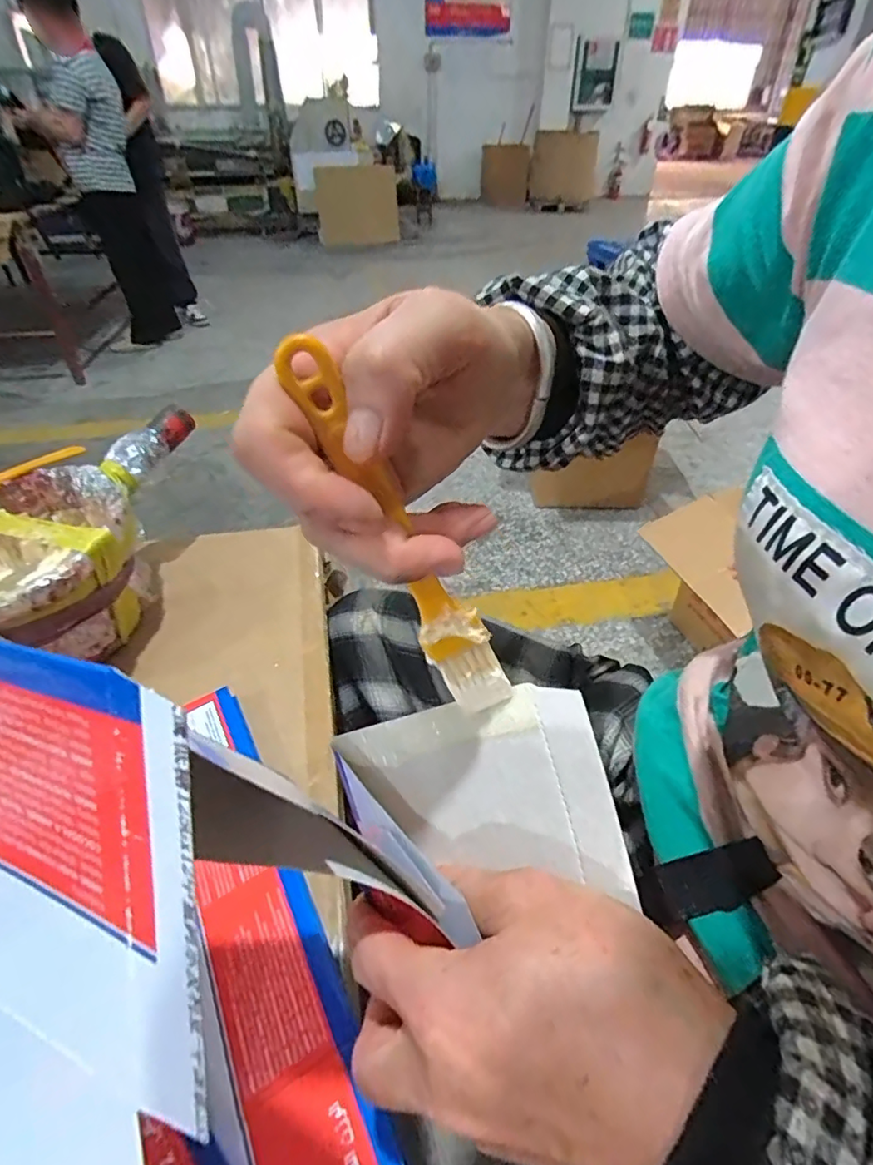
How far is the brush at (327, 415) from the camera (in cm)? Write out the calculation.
Edge pixels: (283, 339), (493, 707)
Actual span across the line of sight ≈ 13.8 cm
Span in the image = √((493 − 283)² + (707 − 339)²) = 424 px
Focal length ≈ 560 px
Depth = focal length × actual span / span in the image = 560 × 13.8 / 424 = 18.2 cm
